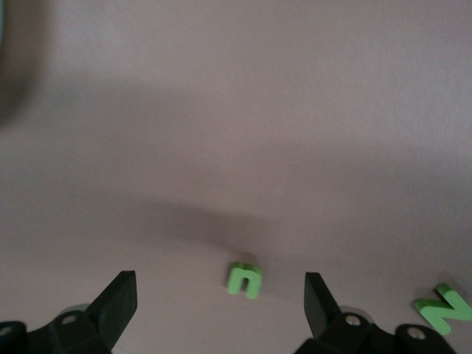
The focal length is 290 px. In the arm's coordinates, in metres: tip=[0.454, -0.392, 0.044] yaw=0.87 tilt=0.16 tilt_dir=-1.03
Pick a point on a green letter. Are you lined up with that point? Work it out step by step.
Green letter: pixel (241, 271)
Where the gripper would land: (228, 246)
Error right in the picture ≈ 0.011 m
Error up in the picture ≈ -0.017 m
Picture right, in the arm's axes = (cos(yaw), sin(yaw)) = (cos(0.87), sin(0.87)) = (0.645, 0.764)
Picture up, in the arm's axes = (-sin(yaw), cos(yaw)) = (-0.764, 0.645)
Move = error right × picture right + error up × picture up = 0.011 × (0.645, 0.764) + (-0.017) × (-0.764, 0.645) = (0.020, -0.003) m
Goal = tip + move = (0.454, -0.392) + (0.020, -0.003) = (0.474, -0.395) m
Length of the move = √(0.020² + (-0.003)²) = 0.02022 m
Lined up (within 0.02 m)? 0.02022 ≥ 0.02, so no
